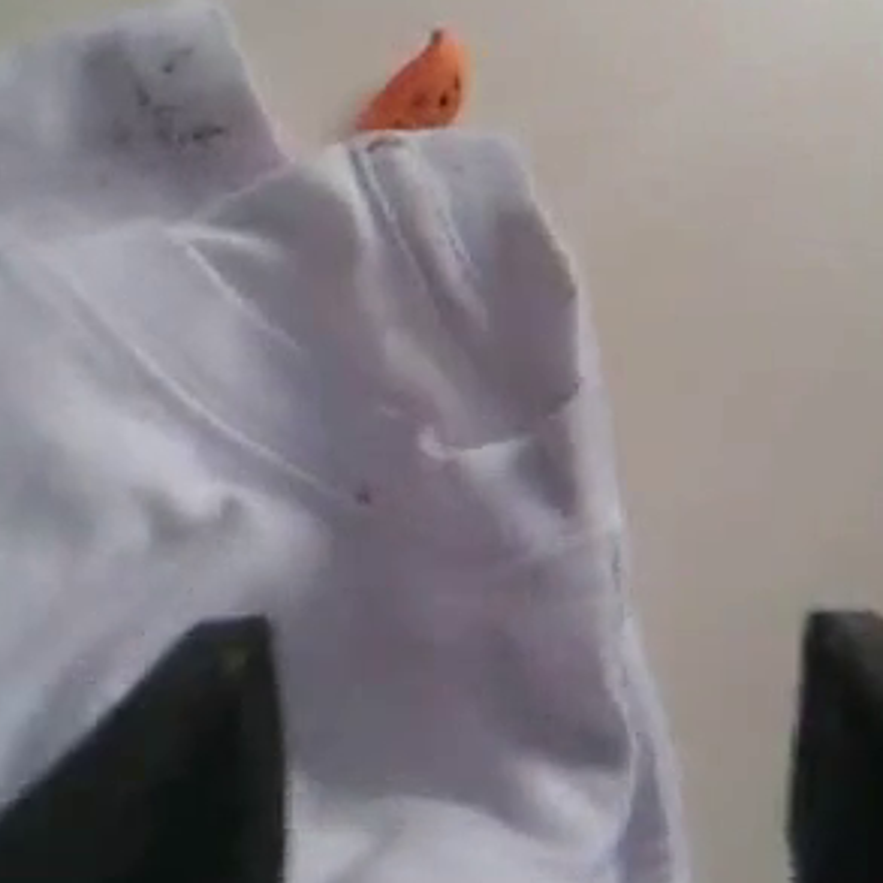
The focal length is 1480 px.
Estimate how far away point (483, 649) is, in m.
0.270
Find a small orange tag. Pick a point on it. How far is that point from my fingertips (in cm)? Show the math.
Where the fingertips would meet: at (545, 723), depth ≈ 12.0 cm
Small orange tag: at (417, 82), depth ≈ 29.2 cm
Forward = object depth − fingertip depth = 29.2 − 12.0 = 17.2 cm
Right of the fingertips ≈ -2.3 cm
Down from the fingertips ≈ -8.0 cm
Straight-line distance = √(forward² + right² + down²) = √(17.2² + (-2.3)² + (-8.0)²) = 19.1 cm
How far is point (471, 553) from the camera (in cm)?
27.3
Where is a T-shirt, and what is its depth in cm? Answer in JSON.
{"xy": [22, 519], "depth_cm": 23.6}
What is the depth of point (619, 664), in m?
0.280
